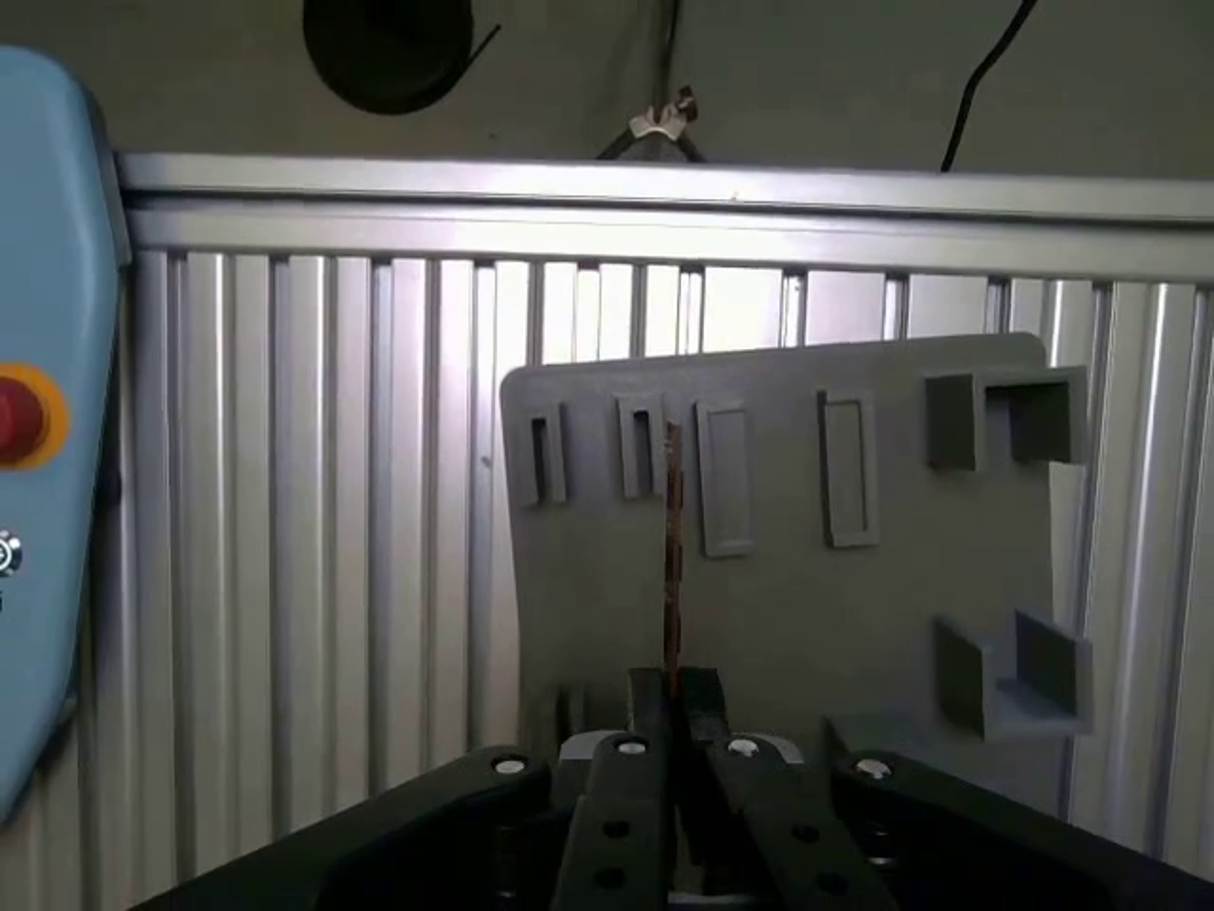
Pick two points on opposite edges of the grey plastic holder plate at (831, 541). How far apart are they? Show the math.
Physical span ≈ 20.5 cm
Opposite edges: (517, 568), (1047, 533)
Span in the image = sqrt((1047 - 517)^2 + (568 - 533)^2) = 531 px
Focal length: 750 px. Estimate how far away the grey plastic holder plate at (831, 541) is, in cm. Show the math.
Distance from the camera = focal length * physical span / span in the image = 750 * 20.5 / 531 = 29.0 cm
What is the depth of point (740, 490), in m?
0.278
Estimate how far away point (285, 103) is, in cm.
110.2
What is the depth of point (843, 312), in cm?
28.6
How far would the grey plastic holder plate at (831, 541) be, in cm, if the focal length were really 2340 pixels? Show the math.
Distance from the camera = focal length * physical span / span in the image = 2340 * 20.5 / 531 = 90.3 cm
